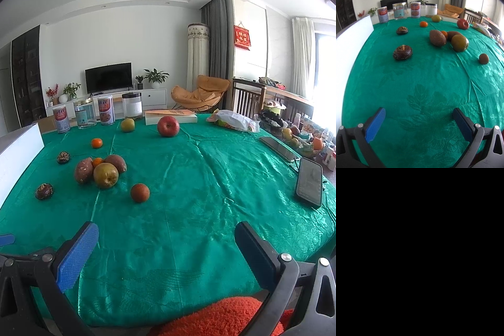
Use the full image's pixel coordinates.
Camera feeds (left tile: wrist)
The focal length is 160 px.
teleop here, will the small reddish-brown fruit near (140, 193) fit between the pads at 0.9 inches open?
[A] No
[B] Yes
A
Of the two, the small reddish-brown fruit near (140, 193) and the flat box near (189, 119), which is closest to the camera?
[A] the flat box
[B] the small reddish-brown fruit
B
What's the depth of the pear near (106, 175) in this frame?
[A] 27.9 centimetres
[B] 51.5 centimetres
A
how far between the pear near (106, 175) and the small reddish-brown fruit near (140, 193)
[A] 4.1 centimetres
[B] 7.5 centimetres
B
